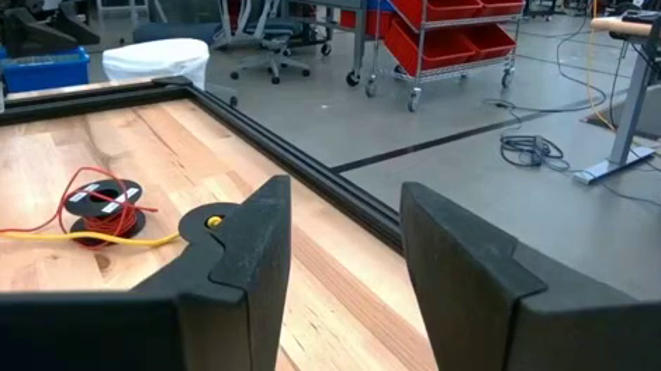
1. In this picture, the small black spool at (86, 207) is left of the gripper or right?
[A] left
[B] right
A
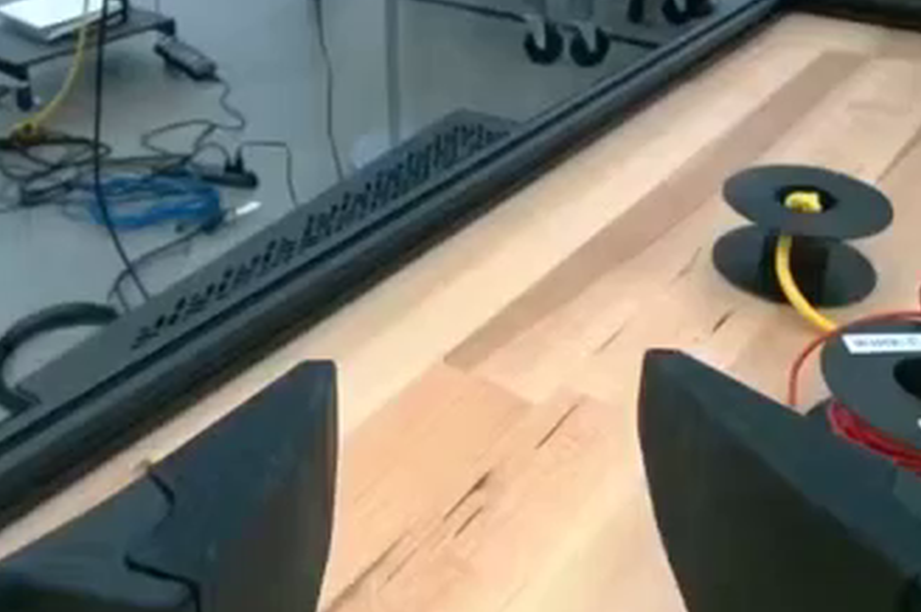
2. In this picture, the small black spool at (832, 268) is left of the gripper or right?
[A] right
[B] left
A
